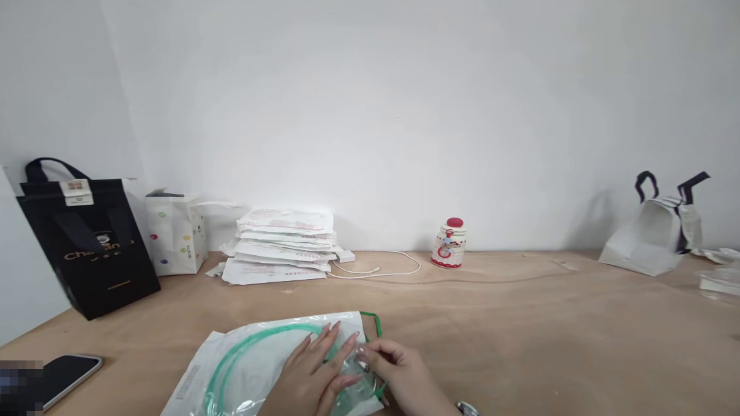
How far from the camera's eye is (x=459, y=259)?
2.081ft

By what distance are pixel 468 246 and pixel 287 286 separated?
2.016 ft

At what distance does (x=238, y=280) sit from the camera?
16.69 inches

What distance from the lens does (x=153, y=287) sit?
362mm

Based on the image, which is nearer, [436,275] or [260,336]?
[260,336]

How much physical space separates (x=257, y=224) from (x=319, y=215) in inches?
6.37

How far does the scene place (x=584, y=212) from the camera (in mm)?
881

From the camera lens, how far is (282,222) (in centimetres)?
47.9

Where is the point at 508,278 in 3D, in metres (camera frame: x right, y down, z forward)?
(0.350, 0.245, 0.626)

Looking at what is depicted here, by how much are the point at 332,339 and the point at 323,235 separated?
0.294 m

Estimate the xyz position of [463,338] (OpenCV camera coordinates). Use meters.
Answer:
(0.154, 0.296, 0.398)

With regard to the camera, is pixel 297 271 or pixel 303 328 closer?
pixel 303 328

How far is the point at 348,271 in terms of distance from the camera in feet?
1.827

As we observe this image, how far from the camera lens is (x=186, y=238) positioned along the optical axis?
1.369 ft

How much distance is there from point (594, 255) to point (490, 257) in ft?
1.149

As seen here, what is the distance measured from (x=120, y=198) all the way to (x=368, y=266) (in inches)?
23.55

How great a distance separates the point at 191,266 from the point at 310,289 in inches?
12.44

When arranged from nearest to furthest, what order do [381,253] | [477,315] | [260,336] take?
[260,336], [477,315], [381,253]

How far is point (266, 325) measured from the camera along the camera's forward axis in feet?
1.003

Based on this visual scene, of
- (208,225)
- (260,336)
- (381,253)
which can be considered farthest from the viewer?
(381,253)

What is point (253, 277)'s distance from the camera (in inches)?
17.62

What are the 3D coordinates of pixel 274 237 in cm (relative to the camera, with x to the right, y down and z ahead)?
(-23.4, 9.7, 46.7)

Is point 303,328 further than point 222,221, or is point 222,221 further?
point 222,221
